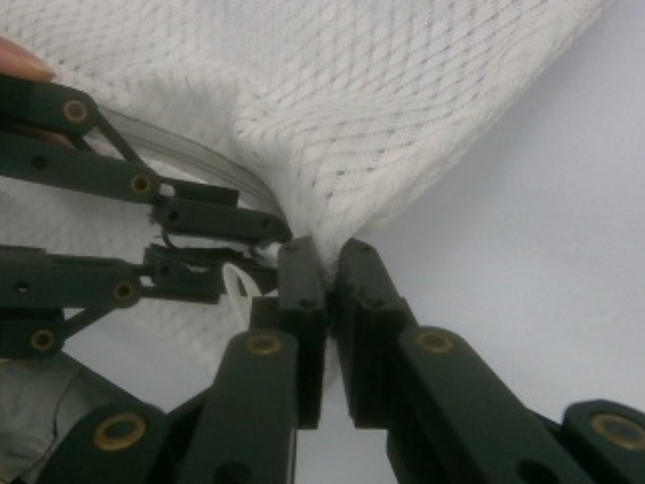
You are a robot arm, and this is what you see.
Tell me how far into the scene pixel 323,325 sits, measured from the camera. -> 76 mm
Which has more distance from the camera: pixel 365,380 or pixel 132,55? -> pixel 132,55
Pixel 375,166 vs pixel 256,27: is the first one nearer the camera? -> yes
Where along the depth axis is pixel 127,206, counting from the camera? -> 167 mm
At what distance from the camera does pixel 178,343 appear? -> 170 mm
